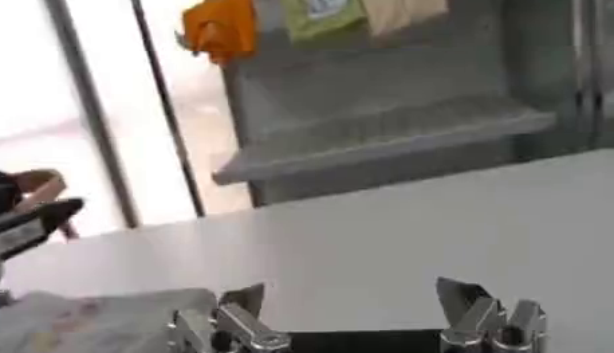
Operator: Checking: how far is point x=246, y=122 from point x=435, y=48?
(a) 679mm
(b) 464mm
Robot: (a) 679mm
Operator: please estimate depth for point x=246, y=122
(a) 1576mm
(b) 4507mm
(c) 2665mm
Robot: (a) 1576mm
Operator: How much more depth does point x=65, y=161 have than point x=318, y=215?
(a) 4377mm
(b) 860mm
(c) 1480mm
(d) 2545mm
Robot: (c) 1480mm
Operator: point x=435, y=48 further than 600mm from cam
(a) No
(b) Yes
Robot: (b) Yes
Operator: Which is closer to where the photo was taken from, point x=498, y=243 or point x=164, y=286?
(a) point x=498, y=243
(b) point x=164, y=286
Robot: (a) point x=498, y=243
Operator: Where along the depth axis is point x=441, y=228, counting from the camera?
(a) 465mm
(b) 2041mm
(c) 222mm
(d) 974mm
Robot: (a) 465mm
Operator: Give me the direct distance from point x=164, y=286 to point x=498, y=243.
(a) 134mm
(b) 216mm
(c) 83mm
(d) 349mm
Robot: (d) 349mm
